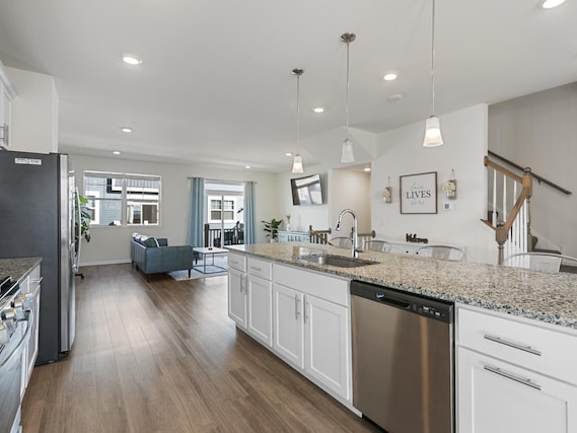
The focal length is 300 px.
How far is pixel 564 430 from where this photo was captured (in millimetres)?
1024

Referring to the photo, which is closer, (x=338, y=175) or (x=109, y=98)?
(x=109, y=98)

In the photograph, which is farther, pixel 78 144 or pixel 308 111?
pixel 78 144

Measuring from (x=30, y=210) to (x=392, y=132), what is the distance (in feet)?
16.2

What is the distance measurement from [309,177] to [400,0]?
6.36 meters

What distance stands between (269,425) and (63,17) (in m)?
3.14

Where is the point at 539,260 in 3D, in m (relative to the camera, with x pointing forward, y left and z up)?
(2.24, -1.90, -0.33)

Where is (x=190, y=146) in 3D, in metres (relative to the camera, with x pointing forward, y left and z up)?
(6.29, 2.08, 1.48)

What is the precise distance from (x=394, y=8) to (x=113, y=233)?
7.79m

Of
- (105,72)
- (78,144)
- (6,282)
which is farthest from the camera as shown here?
(78,144)

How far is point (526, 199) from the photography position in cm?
343

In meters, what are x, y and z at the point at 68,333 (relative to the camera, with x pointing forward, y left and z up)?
(2.64, 1.95, -1.04)

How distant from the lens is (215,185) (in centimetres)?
929

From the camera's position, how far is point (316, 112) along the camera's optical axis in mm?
4226

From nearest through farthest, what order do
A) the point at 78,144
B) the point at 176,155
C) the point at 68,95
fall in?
the point at 68,95, the point at 78,144, the point at 176,155

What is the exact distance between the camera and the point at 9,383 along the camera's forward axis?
1.33m

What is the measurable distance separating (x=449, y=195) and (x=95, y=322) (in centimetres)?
490

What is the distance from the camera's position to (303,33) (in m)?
2.40

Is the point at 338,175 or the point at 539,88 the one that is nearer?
the point at 539,88

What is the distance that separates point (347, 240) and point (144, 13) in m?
2.98

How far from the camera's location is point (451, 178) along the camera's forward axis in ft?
14.2

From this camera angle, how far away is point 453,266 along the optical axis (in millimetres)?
2041

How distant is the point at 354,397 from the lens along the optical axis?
1.81 metres
